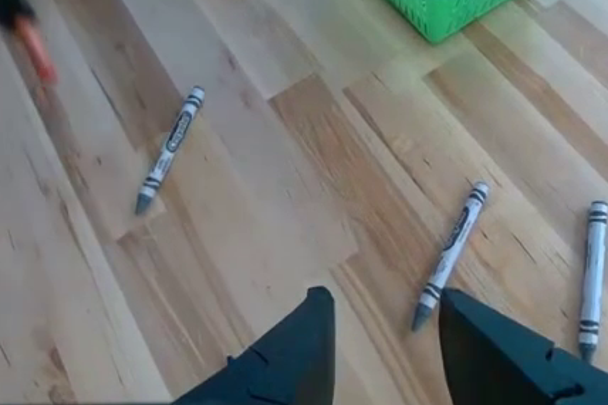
To reach the grey crayon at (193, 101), does the green bin at (441, 0) need to go left or right, judging by the image?
Left
Ignoring left and right, is the green bin at (441, 0) up or down from the grey crayon in the picture?
Up
Would advancing the gripper 29 centimetres along its pointing direction carry the fingertips beyond the point level with the green bin at (441, 0)? Return a boolean.
True
Would the fingertips stop short of the grey crayon with the gripper advancing 30 centimetres? Return a boolean.
False
